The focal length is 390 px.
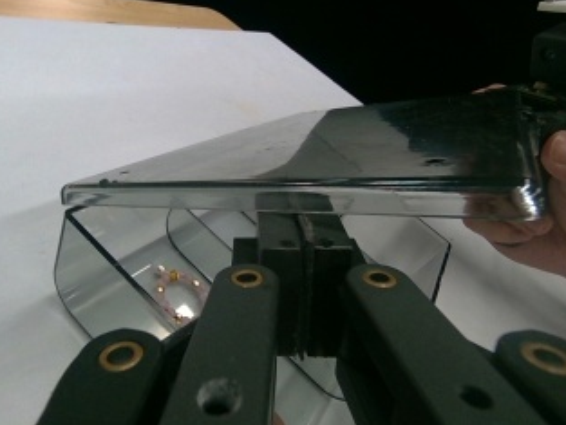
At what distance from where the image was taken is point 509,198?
71 mm

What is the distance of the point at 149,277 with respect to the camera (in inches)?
6.77

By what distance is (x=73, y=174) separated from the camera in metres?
0.193

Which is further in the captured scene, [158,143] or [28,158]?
[158,143]

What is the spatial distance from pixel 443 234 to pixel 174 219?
0.870ft

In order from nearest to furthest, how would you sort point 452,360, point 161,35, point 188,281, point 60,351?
1. point 452,360
2. point 60,351
3. point 188,281
4. point 161,35

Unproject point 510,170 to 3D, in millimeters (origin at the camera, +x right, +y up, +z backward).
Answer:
(42, 8, -77)

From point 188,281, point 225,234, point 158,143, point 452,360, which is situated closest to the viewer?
point 452,360

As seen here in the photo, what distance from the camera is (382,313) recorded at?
6.6 centimetres

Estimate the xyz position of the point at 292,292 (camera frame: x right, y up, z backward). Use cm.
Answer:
(0.2, -1.6, -8.1)

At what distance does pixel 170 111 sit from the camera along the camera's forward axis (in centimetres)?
28.6

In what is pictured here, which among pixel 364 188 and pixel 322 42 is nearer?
pixel 364 188

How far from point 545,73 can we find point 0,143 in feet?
1.026

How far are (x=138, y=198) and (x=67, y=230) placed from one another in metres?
0.038

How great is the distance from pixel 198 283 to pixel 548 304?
337 millimetres

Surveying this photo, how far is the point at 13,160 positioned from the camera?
179mm

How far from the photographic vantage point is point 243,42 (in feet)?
1.566

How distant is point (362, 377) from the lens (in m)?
0.073

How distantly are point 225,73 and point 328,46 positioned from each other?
716mm

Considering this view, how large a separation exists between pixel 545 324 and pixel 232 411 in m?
0.374

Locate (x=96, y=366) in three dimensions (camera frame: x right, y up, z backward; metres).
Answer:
(-0.027, -0.022, -0.054)

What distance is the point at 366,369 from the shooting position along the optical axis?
7.3 cm
